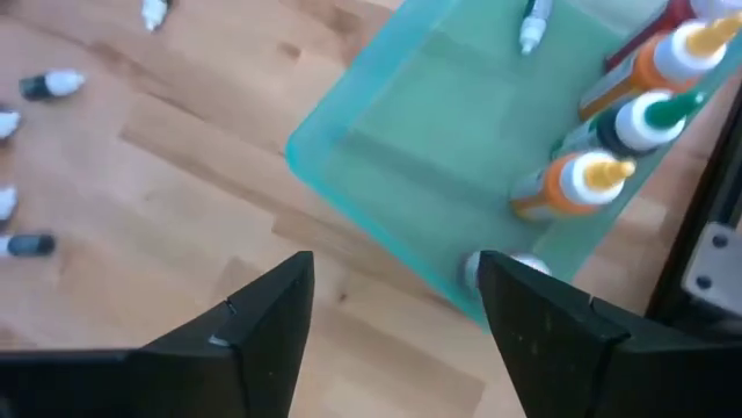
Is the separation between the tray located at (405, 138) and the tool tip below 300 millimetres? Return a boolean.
True
